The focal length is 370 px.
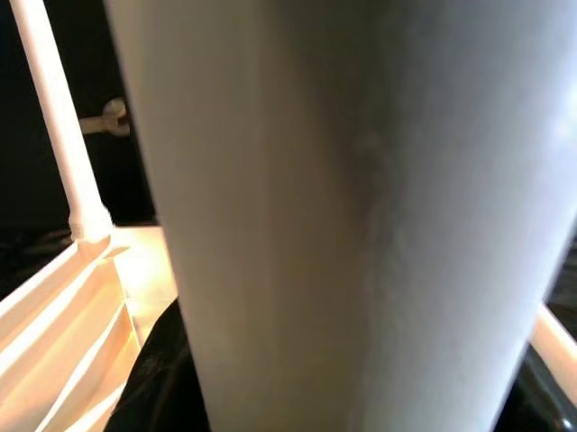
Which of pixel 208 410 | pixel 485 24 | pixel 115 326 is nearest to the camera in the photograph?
pixel 485 24

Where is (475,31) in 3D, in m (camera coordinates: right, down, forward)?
(0.020, -0.019, 0.039)

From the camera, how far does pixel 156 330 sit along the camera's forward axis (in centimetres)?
6.9

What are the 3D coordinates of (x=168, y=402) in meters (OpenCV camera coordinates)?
(-0.019, 0.030, 0.057)

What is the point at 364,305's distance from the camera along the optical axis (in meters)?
0.051

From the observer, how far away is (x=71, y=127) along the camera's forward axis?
0.399m

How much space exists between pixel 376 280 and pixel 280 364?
22 millimetres

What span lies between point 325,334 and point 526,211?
0.105ft

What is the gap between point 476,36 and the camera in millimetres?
39

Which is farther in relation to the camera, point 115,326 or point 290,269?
point 115,326

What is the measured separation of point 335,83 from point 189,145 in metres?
0.020

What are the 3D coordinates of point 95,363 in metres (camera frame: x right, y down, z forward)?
(-0.150, 0.117, 0.278)

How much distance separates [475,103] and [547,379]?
0.052 meters

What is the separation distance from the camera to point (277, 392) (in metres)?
0.060

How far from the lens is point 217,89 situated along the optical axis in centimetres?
4.3

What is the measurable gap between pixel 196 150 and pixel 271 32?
0.017m

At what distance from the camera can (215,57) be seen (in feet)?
0.136

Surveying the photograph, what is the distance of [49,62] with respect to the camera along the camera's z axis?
0.378 m

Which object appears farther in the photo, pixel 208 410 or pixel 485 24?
pixel 208 410

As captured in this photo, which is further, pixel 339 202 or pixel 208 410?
pixel 208 410

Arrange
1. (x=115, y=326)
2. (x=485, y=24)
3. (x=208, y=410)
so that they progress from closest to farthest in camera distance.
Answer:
(x=485, y=24), (x=208, y=410), (x=115, y=326)

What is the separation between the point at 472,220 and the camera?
0.047 m

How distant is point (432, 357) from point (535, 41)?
0.044 metres
